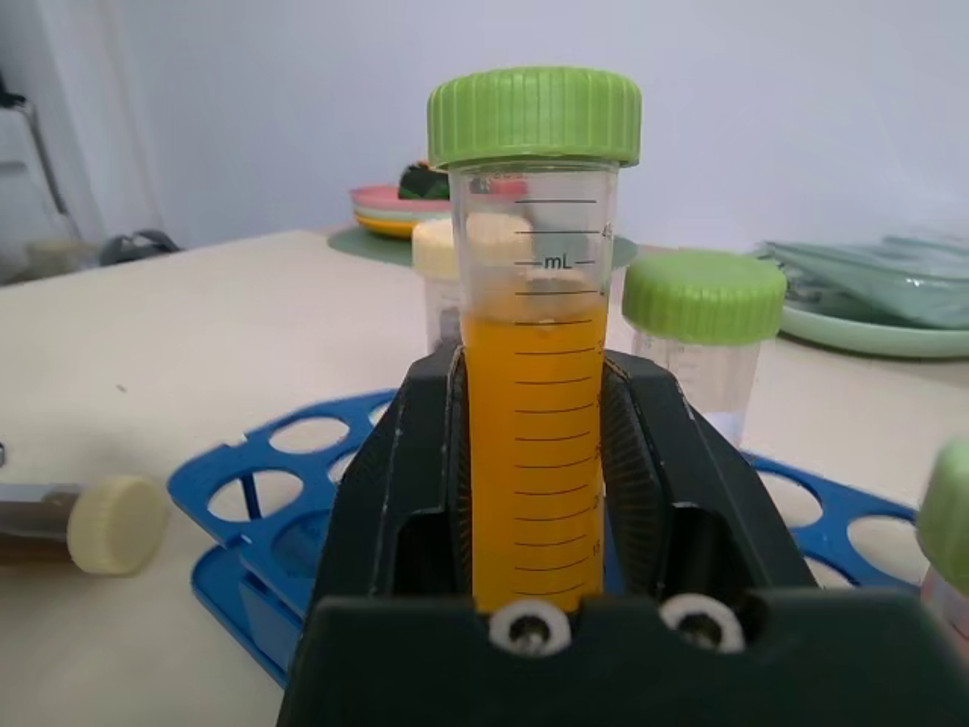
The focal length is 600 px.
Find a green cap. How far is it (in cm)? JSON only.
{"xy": [536, 112], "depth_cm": 7.7}
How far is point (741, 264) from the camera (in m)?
0.127
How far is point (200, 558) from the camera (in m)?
0.207
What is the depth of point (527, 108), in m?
0.077
